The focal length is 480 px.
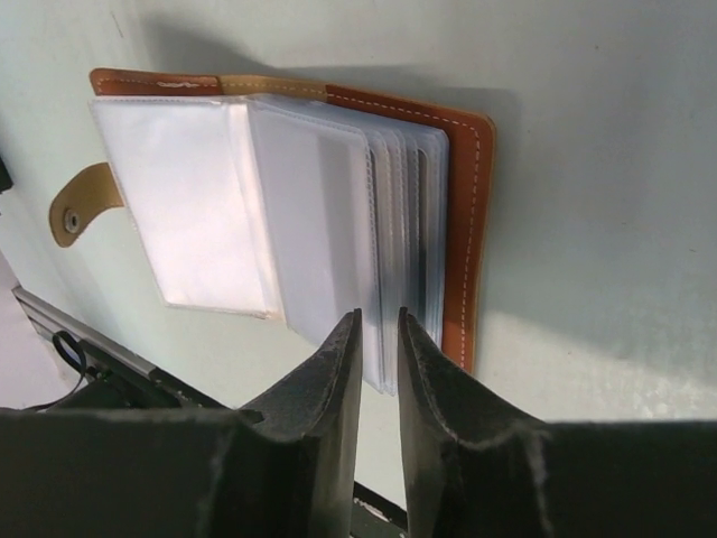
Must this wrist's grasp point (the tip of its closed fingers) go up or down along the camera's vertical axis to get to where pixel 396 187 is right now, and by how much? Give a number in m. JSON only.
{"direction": "up", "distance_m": 0.038}

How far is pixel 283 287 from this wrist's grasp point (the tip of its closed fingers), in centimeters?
5.2

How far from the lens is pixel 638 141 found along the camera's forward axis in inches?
3.89

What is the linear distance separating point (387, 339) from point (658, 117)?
95 mm

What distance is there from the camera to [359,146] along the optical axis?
0.412 feet

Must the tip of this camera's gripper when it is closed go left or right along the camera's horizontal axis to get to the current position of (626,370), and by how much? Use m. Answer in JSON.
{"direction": "right", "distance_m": 0.066}

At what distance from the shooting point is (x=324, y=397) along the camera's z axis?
0.084 metres

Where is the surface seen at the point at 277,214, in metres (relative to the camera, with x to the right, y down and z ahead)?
(-0.028, -0.019, 0.169)

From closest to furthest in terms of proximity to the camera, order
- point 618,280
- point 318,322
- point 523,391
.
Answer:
1. point 618,280
2. point 523,391
3. point 318,322

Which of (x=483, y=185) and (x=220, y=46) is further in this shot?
(x=220, y=46)

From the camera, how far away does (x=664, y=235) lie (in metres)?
0.104

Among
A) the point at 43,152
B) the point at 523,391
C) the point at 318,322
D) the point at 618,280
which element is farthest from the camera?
the point at 43,152

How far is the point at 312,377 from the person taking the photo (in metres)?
0.094

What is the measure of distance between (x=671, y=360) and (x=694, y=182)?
1.83 inches

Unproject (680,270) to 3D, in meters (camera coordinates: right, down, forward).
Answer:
(0.073, 0.000, 0.105)

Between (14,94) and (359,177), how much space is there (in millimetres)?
308

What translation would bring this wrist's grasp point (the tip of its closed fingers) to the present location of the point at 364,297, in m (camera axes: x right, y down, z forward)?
(-0.004, -0.008, 0.002)

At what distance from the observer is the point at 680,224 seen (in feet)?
0.330

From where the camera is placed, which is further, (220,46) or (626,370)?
(220,46)

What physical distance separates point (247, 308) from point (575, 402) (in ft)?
0.428

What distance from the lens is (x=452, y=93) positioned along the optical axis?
4.80 inches

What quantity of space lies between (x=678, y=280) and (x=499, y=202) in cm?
4.6

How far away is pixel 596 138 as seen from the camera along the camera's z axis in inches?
4.09

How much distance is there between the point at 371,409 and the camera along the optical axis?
0.220m

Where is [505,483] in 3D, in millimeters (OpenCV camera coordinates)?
(12, 17, 39)

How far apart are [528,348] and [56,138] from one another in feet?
1.024

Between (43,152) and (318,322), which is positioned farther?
(43,152)
